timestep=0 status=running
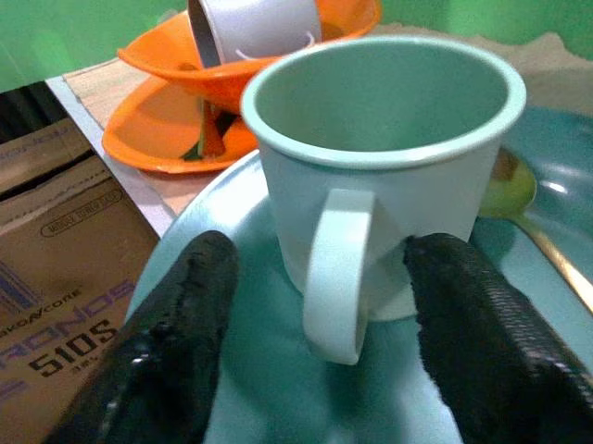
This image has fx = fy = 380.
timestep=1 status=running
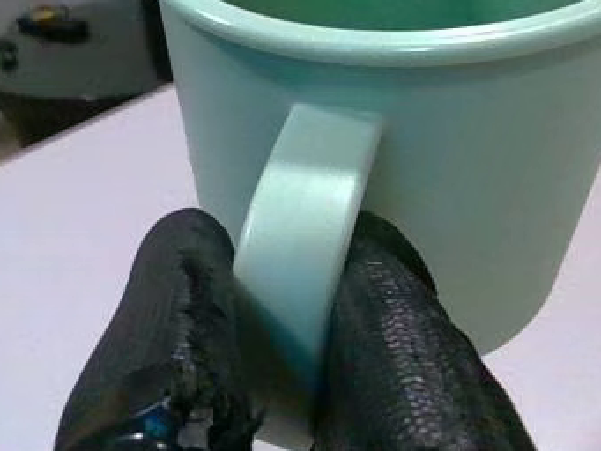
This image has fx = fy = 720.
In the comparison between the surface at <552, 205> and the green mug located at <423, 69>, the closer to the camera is the green mug located at <423, 69>.
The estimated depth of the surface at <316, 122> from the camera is 86 millimetres.
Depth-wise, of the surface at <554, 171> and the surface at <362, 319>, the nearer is the surface at <362, 319>.
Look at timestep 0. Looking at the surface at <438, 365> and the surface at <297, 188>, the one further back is the surface at <297, 188>.
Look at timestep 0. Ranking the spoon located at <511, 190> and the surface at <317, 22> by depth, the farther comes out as the surface at <317, 22>.
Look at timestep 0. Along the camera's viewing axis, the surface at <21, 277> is 551 millimetres out.
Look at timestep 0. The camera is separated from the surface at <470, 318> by 68 millimetres.
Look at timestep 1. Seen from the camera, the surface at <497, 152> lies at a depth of 95 millimetres.
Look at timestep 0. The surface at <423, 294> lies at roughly 92 millimetres from the camera.
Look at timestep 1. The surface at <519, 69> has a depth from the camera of 87 millimetres.
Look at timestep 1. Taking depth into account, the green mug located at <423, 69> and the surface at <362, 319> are 30 millimetres apart.
